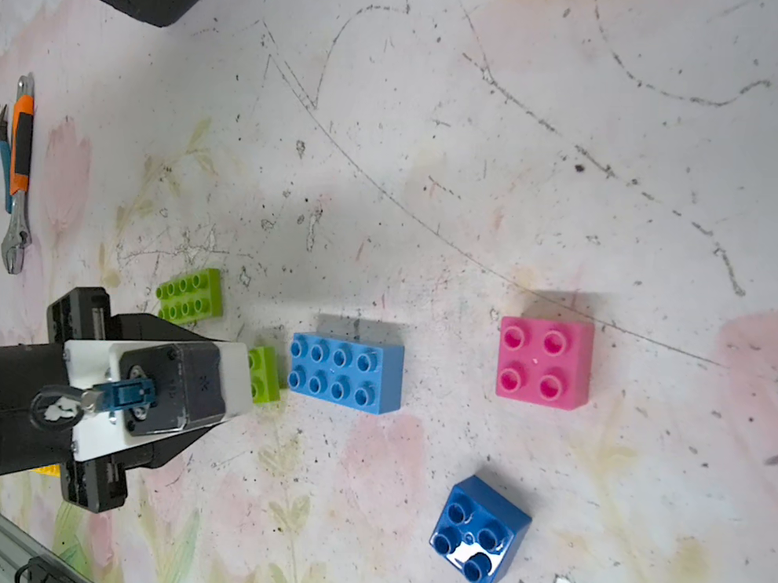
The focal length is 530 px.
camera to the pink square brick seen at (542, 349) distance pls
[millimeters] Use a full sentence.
The distance between the lens and the pink square brick seen at (542, 349) is 205 millimeters.

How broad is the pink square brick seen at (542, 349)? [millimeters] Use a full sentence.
To grasp the pink square brick seen at (542, 349), the gripper must open about 35 millimeters.

